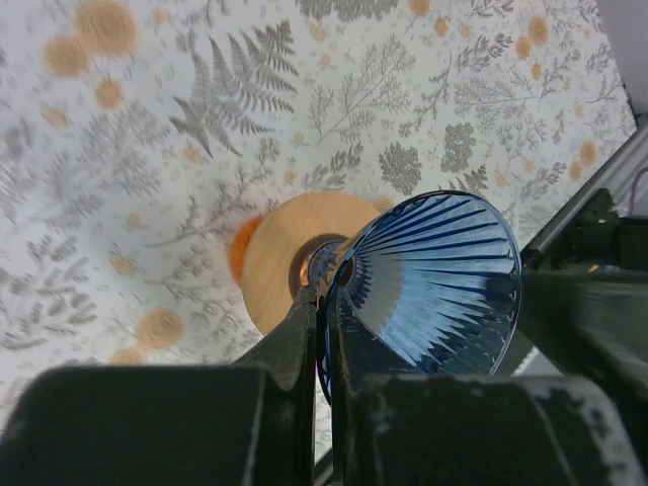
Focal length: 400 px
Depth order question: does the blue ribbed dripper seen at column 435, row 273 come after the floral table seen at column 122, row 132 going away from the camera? No
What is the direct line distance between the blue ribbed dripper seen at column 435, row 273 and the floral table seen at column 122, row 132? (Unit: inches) roughly 11.8 inches
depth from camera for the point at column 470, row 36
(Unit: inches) Close to 19.5 inches.
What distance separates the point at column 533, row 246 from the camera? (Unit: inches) About 22.6 inches from the camera.
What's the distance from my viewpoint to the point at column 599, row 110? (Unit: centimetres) The camera is 61.8 centimetres from the point at column 599, row 110.
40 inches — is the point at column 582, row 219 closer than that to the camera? Yes
